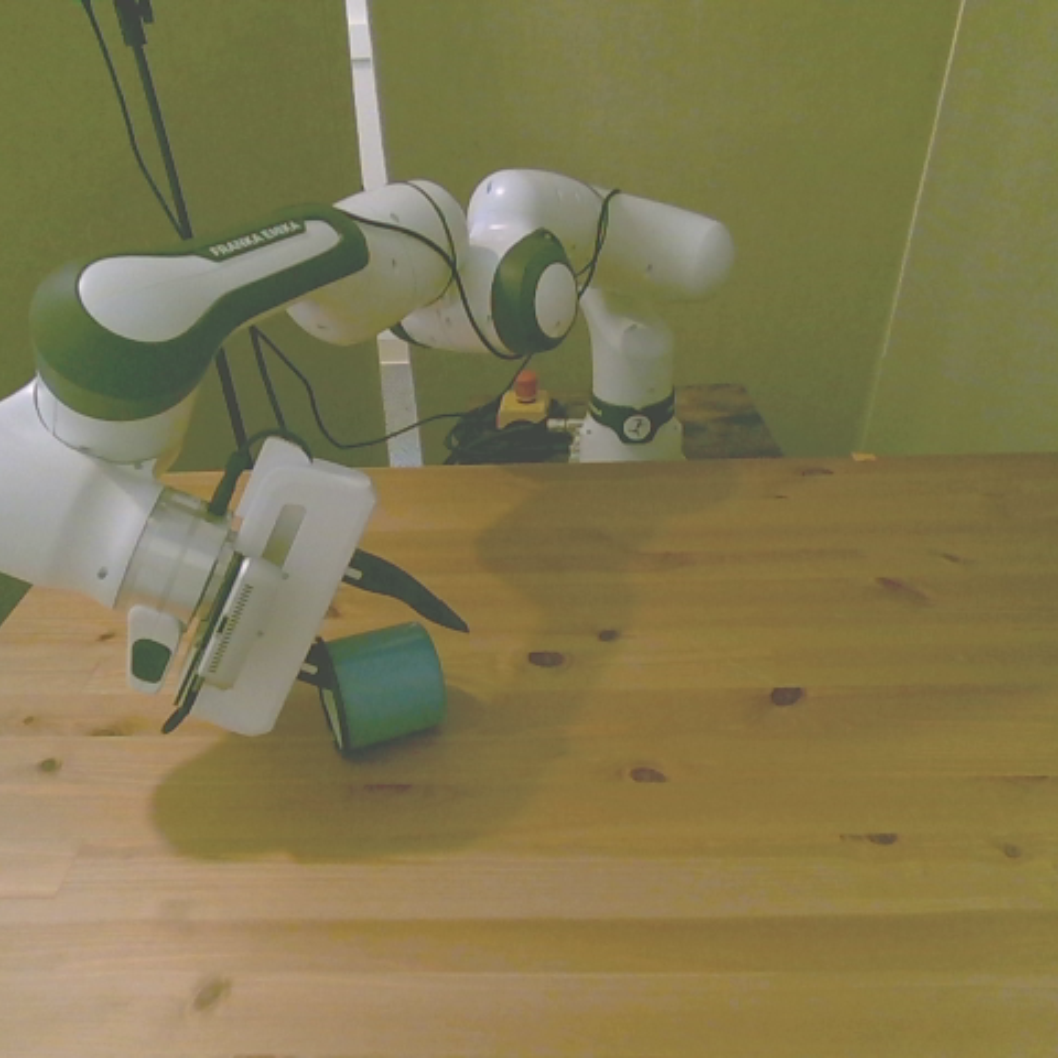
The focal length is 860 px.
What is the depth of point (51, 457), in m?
0.521
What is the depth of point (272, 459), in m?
0.556
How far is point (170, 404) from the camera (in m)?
0.519
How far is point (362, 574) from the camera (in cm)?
58.7
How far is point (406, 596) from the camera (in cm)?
59.9
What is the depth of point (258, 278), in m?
0.562
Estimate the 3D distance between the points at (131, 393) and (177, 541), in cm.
9.4
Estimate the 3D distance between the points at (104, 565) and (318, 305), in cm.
25.7
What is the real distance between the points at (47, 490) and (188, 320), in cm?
13.0
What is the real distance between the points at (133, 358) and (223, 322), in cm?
6.7
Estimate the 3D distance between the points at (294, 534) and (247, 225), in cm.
21.3
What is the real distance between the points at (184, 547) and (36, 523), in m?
0.082
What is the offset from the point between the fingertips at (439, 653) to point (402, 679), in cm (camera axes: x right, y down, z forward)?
-2.8, 2.0, 0.1
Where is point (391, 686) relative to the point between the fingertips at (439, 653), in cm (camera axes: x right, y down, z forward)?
-3.4, 2.2, -1.1
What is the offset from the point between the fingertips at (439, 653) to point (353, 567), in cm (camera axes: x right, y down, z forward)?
-5.5, -6.5, -4.7
